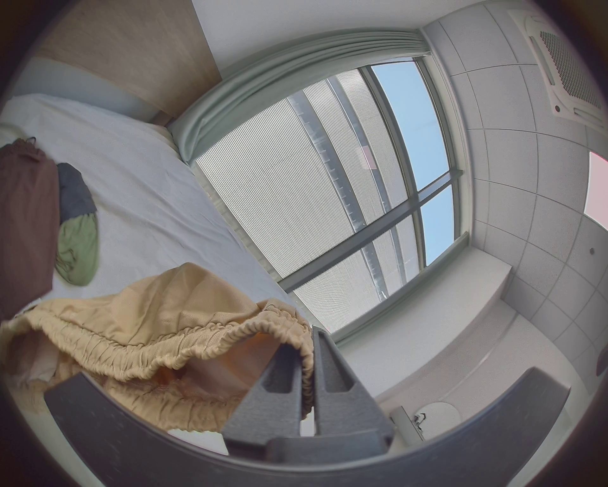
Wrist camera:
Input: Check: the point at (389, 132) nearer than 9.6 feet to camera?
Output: Yep.
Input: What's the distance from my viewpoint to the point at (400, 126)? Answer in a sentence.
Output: It's roughly 4.1 feet from the lens.
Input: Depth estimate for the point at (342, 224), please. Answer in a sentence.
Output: It's roughly 5.0 feet from the lens.
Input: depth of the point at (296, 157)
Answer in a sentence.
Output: It's 3.8 feet away.
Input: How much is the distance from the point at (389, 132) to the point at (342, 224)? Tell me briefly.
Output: Straight line: 3.3 feet.
